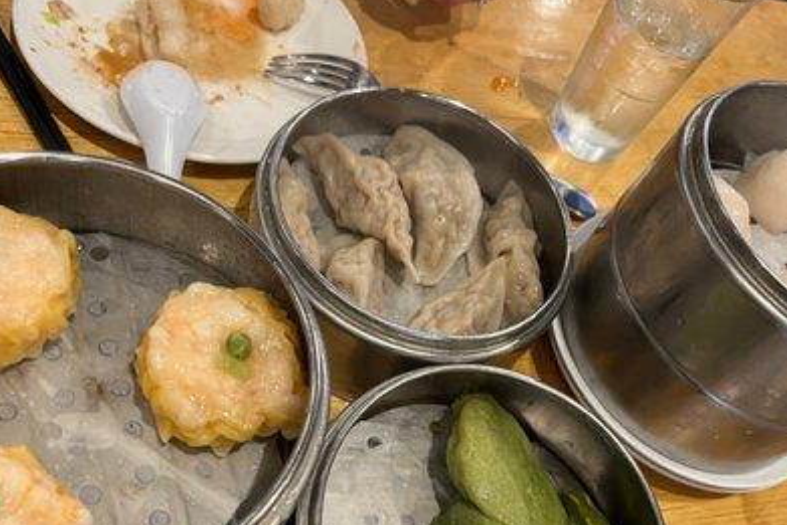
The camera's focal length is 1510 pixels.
* **larger camera distance the dim sum basket at (494, 169) or the metal steamer basket at (733, 312):** the dim sum basket
* **est. length of the metal fork at (361, 77):** 188 millimeters
* **the dim sum basket at (494, 169) span across:** 147 millimeters
* **the metal fork at (361, 77) distance from lens:** 800 millimeters
